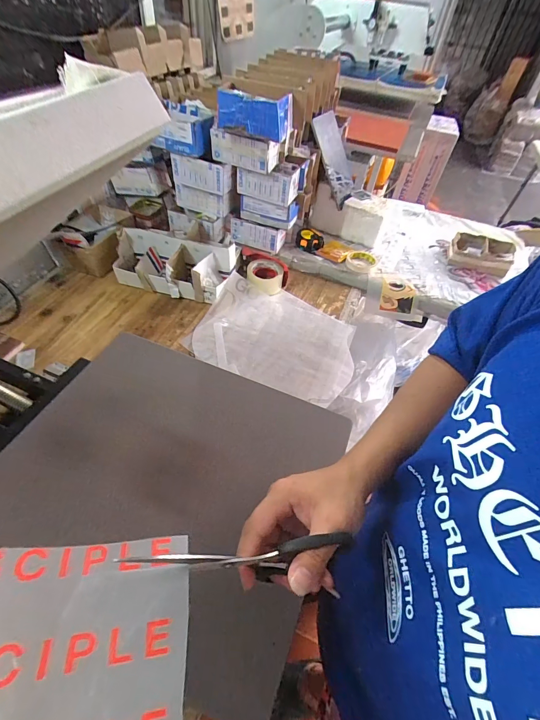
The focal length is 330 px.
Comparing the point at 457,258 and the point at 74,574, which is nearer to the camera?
the point at 74,574

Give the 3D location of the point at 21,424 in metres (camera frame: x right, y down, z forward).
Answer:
(-0.426, 0.111, 0.561)

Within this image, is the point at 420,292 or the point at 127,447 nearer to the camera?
the point at 127,447

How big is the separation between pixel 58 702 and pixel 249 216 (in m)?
1.013

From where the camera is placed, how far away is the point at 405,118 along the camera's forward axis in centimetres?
171.1

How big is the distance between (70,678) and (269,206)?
94.9cm

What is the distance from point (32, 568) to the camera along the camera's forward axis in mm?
205

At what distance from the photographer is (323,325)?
2.848 ft

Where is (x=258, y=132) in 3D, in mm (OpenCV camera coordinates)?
(-25, -493, 709)

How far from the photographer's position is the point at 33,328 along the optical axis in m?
0.792

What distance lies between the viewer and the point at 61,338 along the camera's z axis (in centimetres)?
78.4

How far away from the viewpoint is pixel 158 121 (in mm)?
306

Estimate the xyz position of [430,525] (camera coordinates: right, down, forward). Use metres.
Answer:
(0.124, 0.128, 0.252)

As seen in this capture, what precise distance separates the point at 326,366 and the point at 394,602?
53.6 cm

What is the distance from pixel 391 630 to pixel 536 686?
0.134 metres

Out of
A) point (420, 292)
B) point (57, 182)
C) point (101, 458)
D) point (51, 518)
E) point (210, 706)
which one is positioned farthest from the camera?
point (420, 292)

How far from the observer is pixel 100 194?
103.8 centimetres

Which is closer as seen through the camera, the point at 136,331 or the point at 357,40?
the point at 136,331

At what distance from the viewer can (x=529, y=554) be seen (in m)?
0.175

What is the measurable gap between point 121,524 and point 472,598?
391mm

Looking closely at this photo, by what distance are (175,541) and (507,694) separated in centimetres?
20.5

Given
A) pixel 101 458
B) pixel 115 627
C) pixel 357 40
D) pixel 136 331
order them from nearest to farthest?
1. pixel 115 627
2. pixel 101 458
3. pixel 136 331
4. pixel 357 40

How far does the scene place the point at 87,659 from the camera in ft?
0.617
